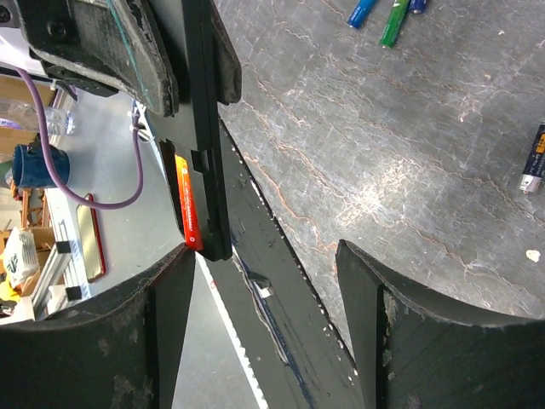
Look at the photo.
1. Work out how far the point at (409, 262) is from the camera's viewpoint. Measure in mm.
240 millimetres
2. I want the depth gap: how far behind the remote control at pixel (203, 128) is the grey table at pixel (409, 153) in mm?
134 millimetres
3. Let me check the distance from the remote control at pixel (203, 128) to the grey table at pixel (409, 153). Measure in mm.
181 millimetres
